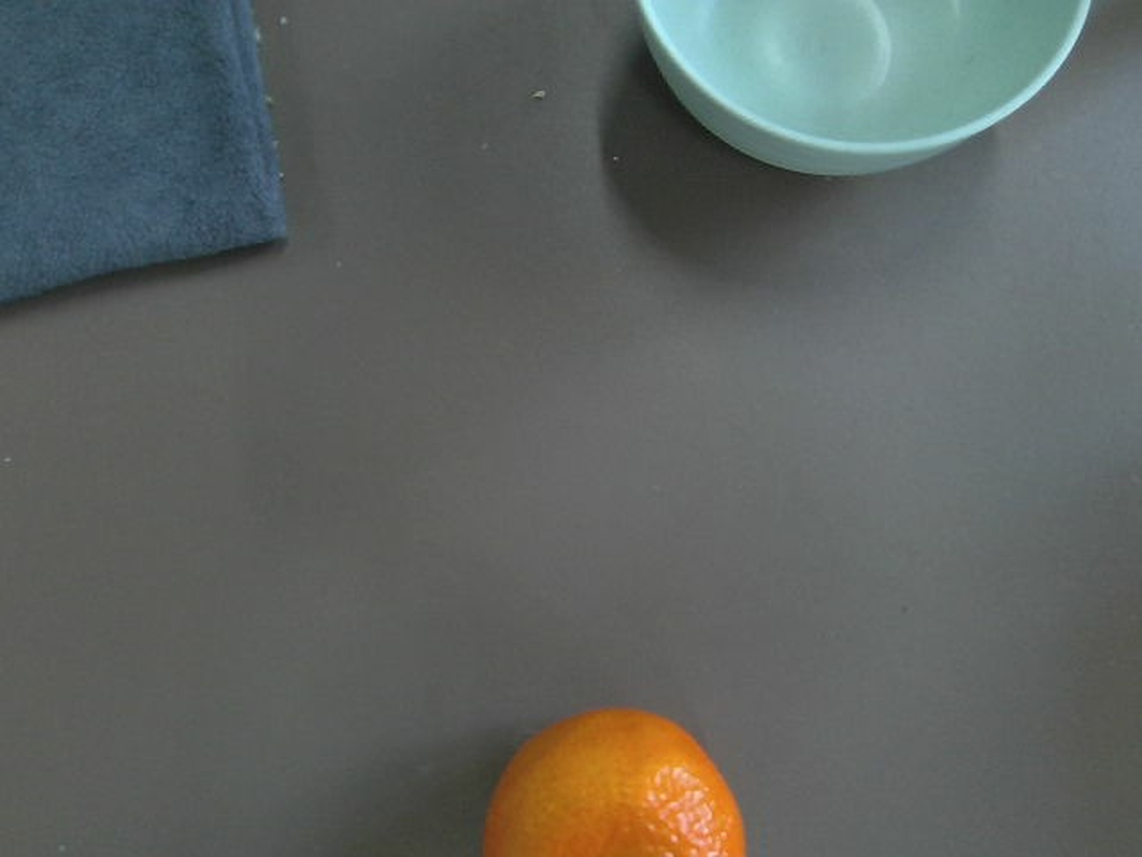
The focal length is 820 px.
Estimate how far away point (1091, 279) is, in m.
0.279
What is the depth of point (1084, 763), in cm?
25.8
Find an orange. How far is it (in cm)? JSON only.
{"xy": [612, 781], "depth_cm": 21.4}
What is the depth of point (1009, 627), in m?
0.264
